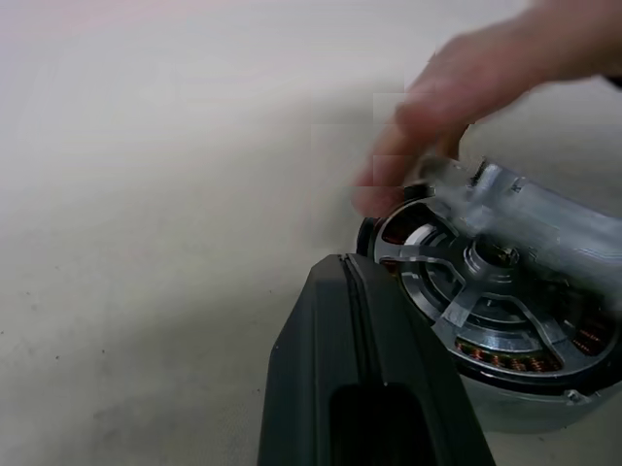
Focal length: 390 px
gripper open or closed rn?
It looks closed, with the two dark fingers together.
Measure the point near (481, 292) to the spot at (49, 271), straight line. Answer in cm. Number only.
16.1
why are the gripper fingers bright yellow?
They aren't, they're dark, close to black.
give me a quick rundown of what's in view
A dark gripper points up from the bottom of the frame over a pale, slightly marked surface. To its right is a round metal motor-like assembly with copper windings showing. A blurred hand is reaching in from the upper right, next to a blurred silvery part over the assembly.
Out of the spot at (128, 345) and the spot at (568, 63), which one is the farther away?
spot at (128, 345)
